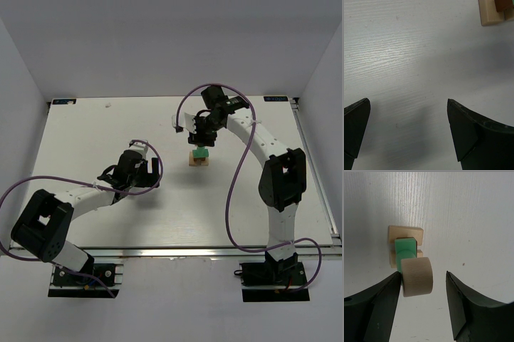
Query: whats the distance gripper tips -> the tower @ column 495, row 14
Answer in a sentence.
Result: The tower @ column 495, row 14 lies roughly 195 mm from the fingertips.
